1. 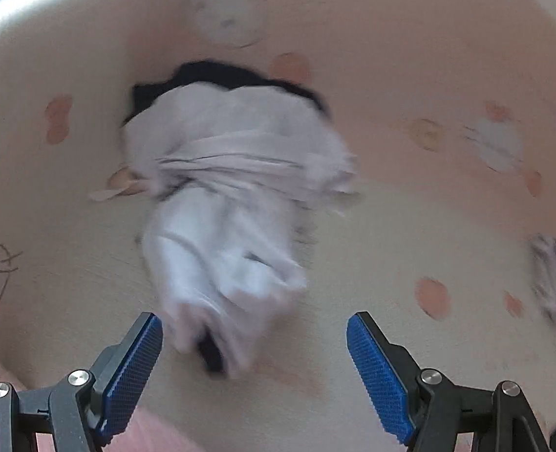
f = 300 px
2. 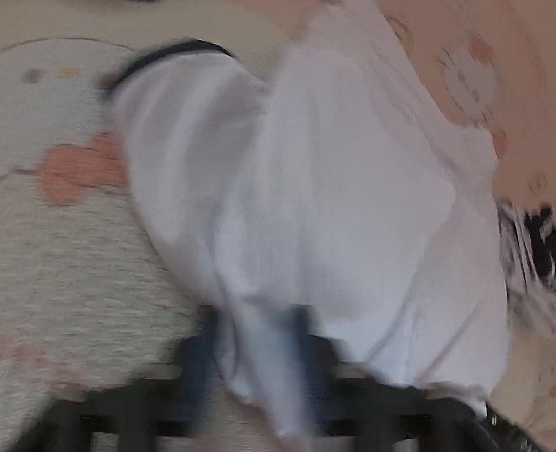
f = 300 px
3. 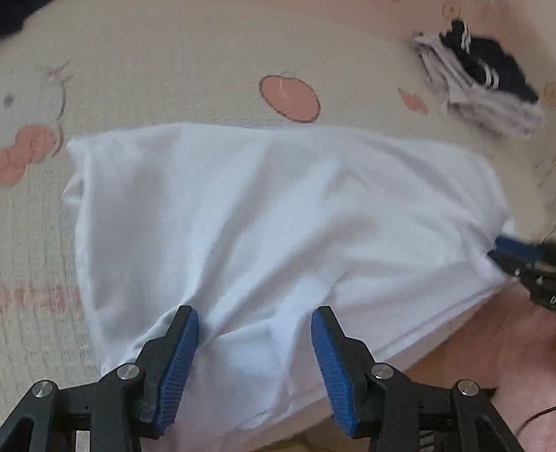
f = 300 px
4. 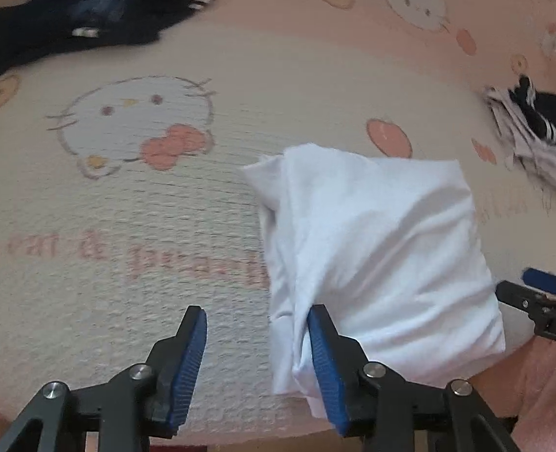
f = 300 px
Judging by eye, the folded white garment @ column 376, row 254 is 15.3 cm from the camera.
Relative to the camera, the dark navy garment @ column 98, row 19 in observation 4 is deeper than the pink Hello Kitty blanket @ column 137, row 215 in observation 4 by 3.1 cm.
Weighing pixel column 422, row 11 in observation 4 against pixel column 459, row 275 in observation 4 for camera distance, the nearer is pixel column 459, row 275 in observation 4.
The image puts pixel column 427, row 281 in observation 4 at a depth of 15.6 cm.
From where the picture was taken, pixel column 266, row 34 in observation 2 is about 22.4 cm away.
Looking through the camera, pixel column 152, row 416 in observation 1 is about 22.6 cm away.
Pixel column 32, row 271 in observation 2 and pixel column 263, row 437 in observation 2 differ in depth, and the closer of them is pixel column 32, row 271 in observation 2.
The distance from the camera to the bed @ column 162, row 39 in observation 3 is 20.8 cm.
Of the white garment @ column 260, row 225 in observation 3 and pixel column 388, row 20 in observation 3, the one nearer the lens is the white garment @ column 260, row 225 in observation 3.
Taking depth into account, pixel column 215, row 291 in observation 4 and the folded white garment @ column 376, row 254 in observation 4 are 9.4 cm apart.
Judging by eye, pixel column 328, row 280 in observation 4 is 14.2 cm from the camera.
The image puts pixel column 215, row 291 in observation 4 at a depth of 17.2 cm.
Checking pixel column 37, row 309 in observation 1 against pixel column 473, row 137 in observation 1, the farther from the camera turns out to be pixel column 473, row 137 in observation 1.
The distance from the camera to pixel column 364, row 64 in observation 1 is 48.9 cm.
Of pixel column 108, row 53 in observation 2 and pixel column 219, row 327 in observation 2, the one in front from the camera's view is pixel column 219, row 327 in observation 2.
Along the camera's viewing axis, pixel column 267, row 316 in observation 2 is 11.9 cm out.
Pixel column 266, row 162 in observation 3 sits 17.5 cm from the camera.
